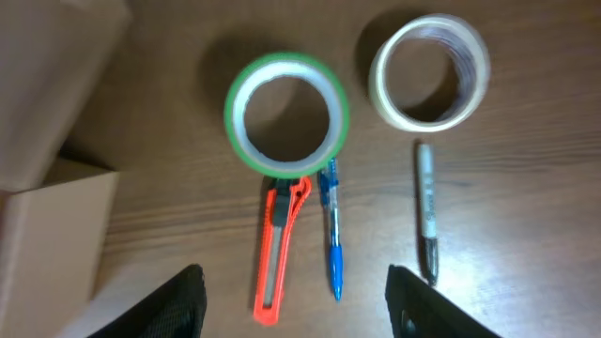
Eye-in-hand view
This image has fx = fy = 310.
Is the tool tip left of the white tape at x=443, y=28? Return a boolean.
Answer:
true
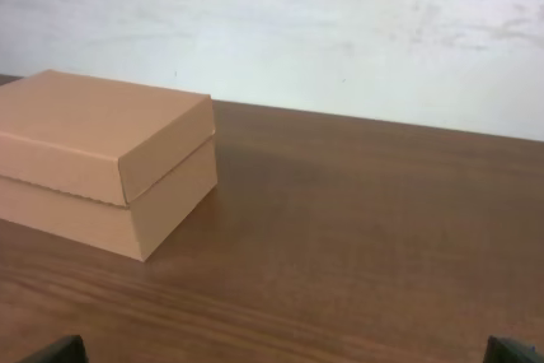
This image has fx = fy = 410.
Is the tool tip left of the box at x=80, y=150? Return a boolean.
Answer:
false
